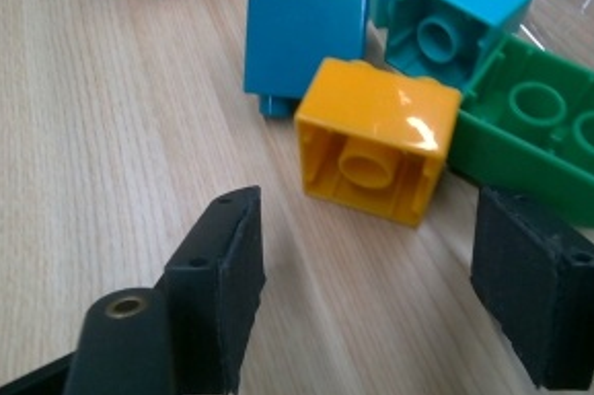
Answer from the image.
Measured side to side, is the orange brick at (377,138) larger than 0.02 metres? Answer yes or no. yes
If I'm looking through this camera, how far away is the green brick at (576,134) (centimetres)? 9.9 centimetres
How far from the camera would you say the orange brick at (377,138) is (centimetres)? 9.0 centimetres
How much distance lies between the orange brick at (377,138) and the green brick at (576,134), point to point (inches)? 1.8 inches
